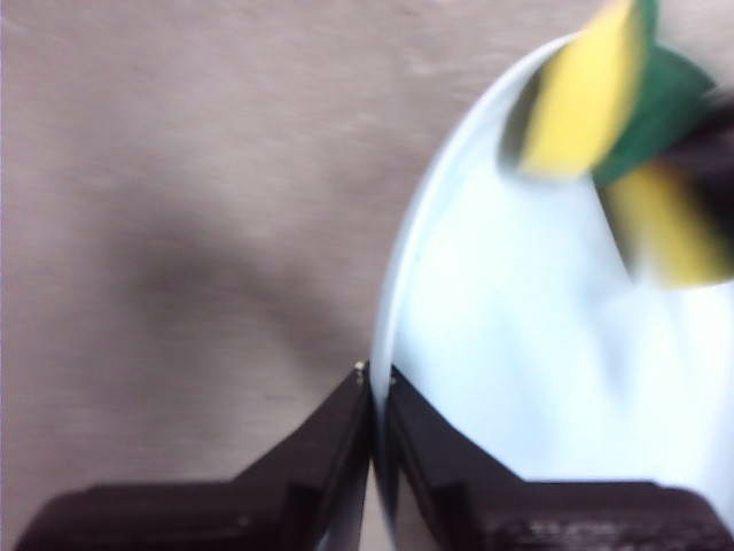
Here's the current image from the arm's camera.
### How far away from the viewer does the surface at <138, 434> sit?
Approx. 27.6 centimetres

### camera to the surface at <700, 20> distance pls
Approx. 55.1 centimetres

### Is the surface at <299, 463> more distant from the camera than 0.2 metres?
No

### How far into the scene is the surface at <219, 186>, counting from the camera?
Approx. 34.5 centimetres

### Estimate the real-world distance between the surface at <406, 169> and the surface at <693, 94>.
Approx. 21.7 centimetres

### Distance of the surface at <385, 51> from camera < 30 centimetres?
No

